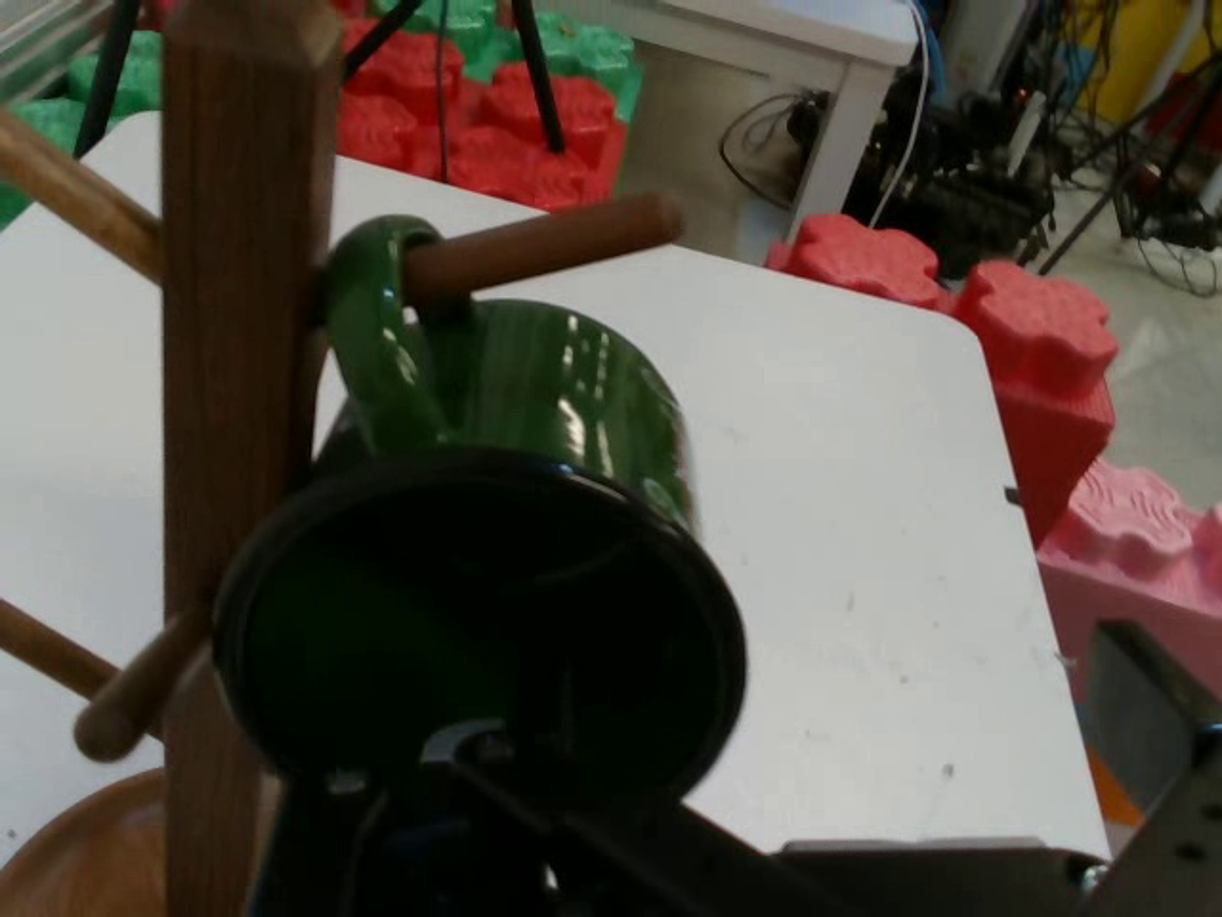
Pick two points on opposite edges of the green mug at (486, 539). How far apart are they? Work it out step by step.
Actual size: about 7.2 cm
Edges: (313, 483), (739, 623)
Size in pixels = sqrt((739 - 313)^2 + (623 - 483)^2) = 448 px
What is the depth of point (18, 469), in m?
0.524
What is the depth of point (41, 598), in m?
0.472
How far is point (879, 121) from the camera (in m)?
2.082
